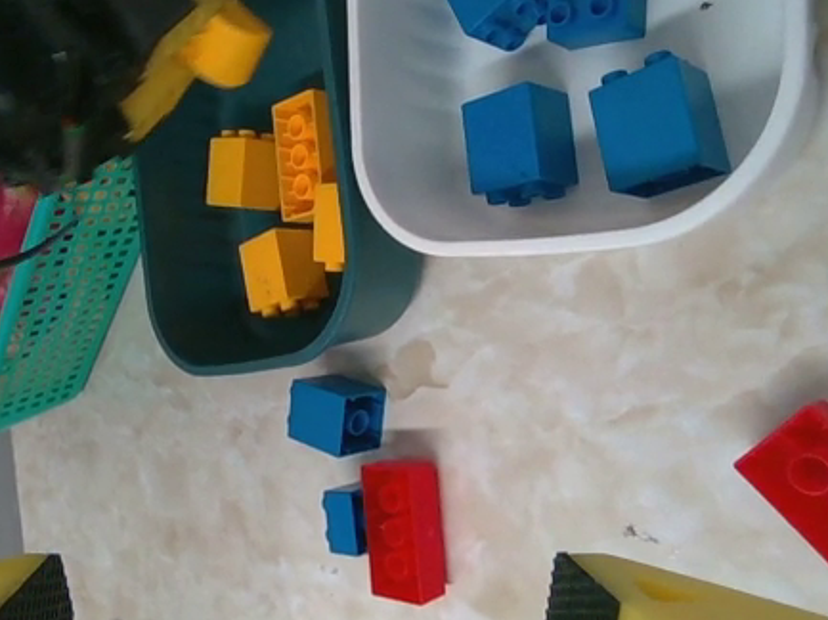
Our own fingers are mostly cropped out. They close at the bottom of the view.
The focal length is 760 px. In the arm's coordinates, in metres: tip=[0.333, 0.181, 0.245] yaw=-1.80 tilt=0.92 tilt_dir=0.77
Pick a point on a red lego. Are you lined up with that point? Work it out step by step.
Red lego: pixel (827, 479)
Where the gripper would land if lowered vertically: (802, 417)
Error right in the picture ≈ 0.006 m
Error up in the picture ≈ -0.019 m
Picture right, in the arm's axes = (cos(yaw), sin(yaw)) = (cos(-1.80), sin(-1.80)) = (-0.227, -0.974)
Picture up, in the arm's axes = (-sin(yaw), cos(yaw)) = (0.974, -0.227)
Move = error right × picture right + error up × picture up = 0.006 × (-0.227, -0.974) + (-0.019) × (0.974, -0.227) = (-0.020, -0.002) m
Goal = tip + move = (0.333, 0.181) + (-0.020, -0.002) = (0.313, 0.179) m
Length of the move = √((-0.020)² + (-0.002)²) = 0.02010 m
Lined up (within 0.02 m)? 0.02010 ≥ 0.02, so no
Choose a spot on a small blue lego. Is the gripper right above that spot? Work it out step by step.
Small blue lego: pixel (656, 115)
Where the gripper would land if lowered vertically: (802, 417)
Error right in the picture ≈ -0.040 m
Error up in the picture ≈ 0.100 m
Picture right, in the arm's axes = (cos(yaw), sin(yaw)) = (cos(-1.80), sin(-1.80)) = (-0.227, -0.974)
Picture up, in the arm's axes = (-sin(yaw), cos(yaw)) = (0.974, -0.227)
Move = error right × picture right + error up × picture up = -0.040 × (-0.227, -0.974) + 0.100 × (0.974, -0.227) = (0.106, 0.016) m
Goal = tip + move = (0.333, 0.181) + (0.106, 0.016) = (0.439, 0.197) m
Length of the move = √(0.106² + 0.016²) = 0.107 m
Lined up (within 0.02 m)? 0.107 ≥ 0.02, so no
